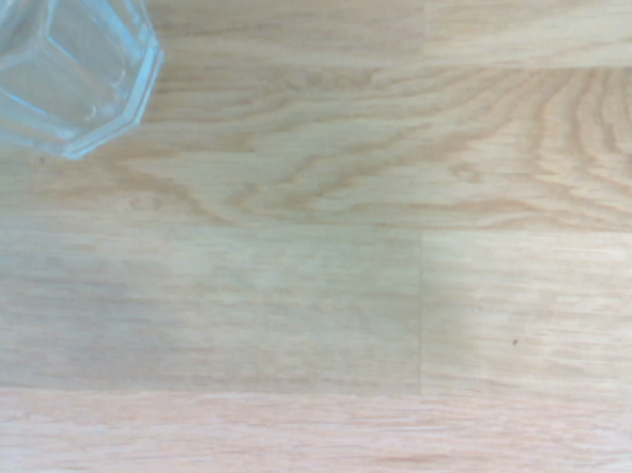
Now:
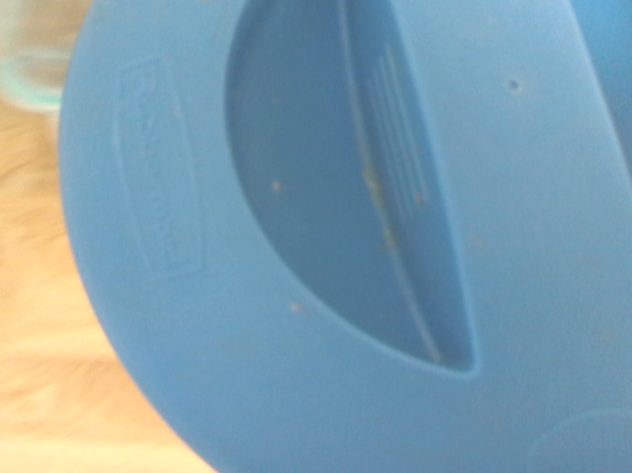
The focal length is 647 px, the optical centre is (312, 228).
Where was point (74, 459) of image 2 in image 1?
[577, 258]
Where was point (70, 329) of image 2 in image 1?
[533, 14]
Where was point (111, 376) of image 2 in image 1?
[629, 99]
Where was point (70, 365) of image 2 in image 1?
[543, 84]
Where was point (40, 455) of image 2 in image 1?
[509, 253]
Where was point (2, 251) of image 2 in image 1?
out of view
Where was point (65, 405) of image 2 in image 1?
[545, 159]
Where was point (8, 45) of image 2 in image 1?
out of view
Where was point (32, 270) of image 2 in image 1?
out of view
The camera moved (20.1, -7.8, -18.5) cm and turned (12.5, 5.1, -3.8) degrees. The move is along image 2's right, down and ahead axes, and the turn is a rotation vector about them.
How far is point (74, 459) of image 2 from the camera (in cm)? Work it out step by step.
Same point in image 1: (577, 258)
Lens distortion: small
Corrected for the turn = (577, 258) rotated by (-12.5, -5.1, 3.8) degrees = (513, 416)
Parallax in x = 513 − 74 = 439 px
Pixels from centre = 513 − 312 = 201 px
Depth = (focal length × move right − pixels from centre × move ahead) / parallax = (647 × 20.1 − 201 × (-18.5)) / 439 = (13004.7 − (-3718.5)) / 439 = 16723.2 / 439 = 38.1 cm
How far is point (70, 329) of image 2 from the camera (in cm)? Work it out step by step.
Same point in image 1: (533, 14)
Lens distortion: small
Corrected for the turn = (533, 14) rotated by (-12.5, -5.1, 3.8) degrees = (470, 178)
Parallax in x = 470 − 70 = 400 px
Pixels from centre = 470 − 312 = 158 px
Depth = (focal length × move right − pixels from centre × move ahead) / parallax = (647 × 20.1 − 158 × (-18.5)) / 400 = (13004.7 − (-2923)) / 400 = 15927.7 / 400 = 39.8 cm
